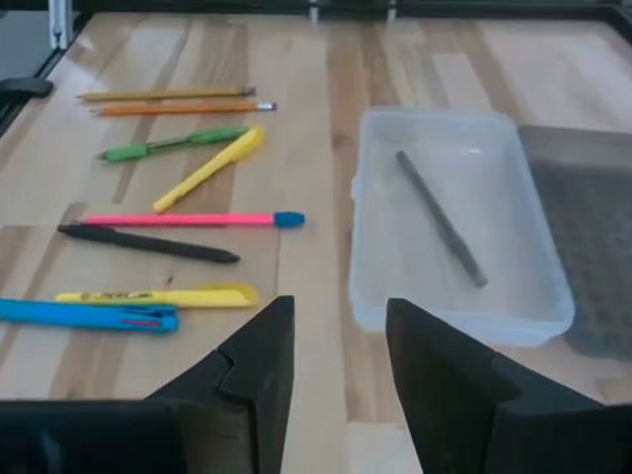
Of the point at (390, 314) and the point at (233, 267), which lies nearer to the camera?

The point at (390, 314).

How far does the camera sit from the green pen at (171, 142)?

0.395 m.

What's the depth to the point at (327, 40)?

0.552 m.

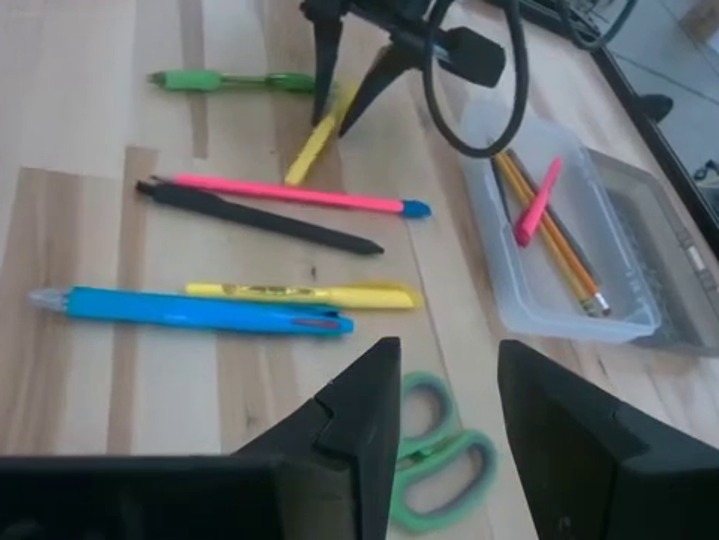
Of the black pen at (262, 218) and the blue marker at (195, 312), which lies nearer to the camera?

The blue marker.

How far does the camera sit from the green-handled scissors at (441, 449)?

0.254 m.

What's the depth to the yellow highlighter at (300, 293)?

0.268 m.

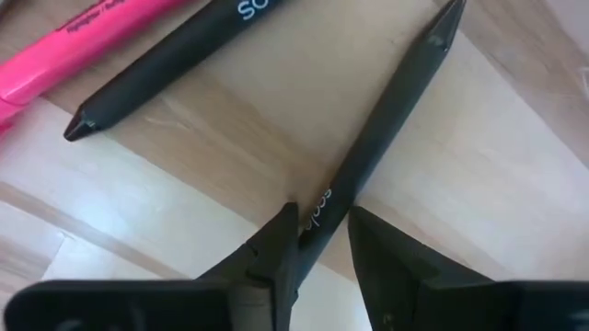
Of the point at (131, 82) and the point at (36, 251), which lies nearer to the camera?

The point at (131, 82).

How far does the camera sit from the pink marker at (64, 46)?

0.069 m.

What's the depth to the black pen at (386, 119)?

0.082 m.

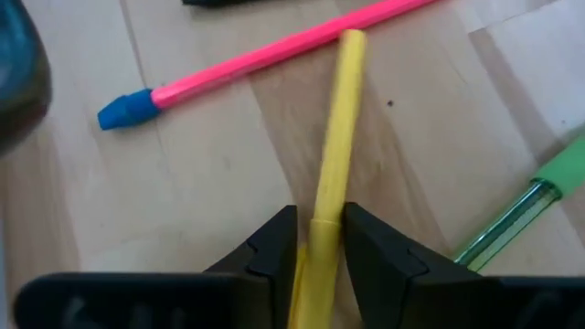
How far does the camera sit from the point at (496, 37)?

0.110 m.

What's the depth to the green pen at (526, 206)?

0.097 m.

